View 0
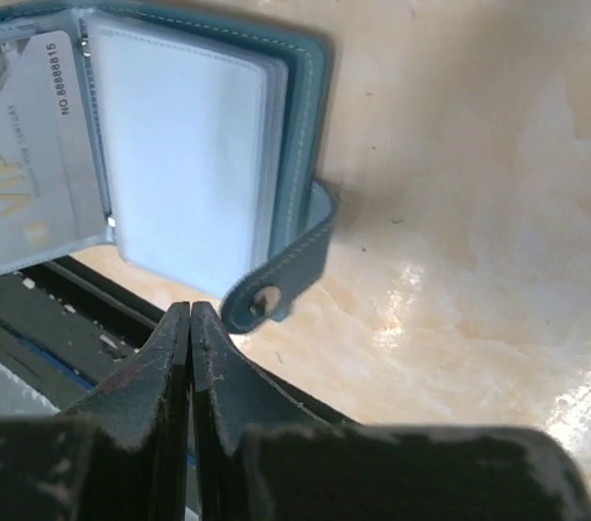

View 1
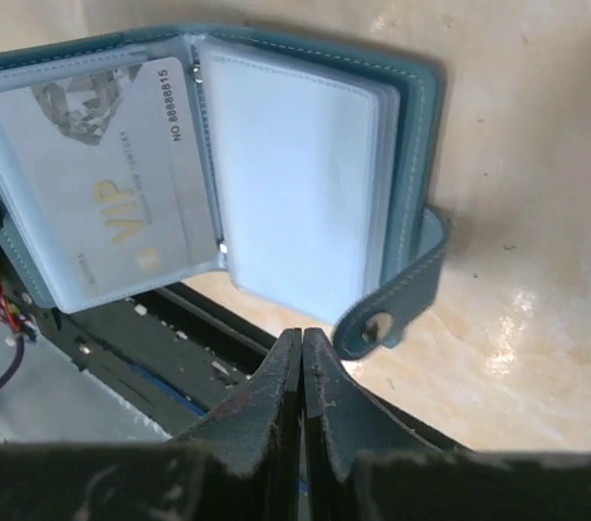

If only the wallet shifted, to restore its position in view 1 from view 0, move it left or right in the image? right
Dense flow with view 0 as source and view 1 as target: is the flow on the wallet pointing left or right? right
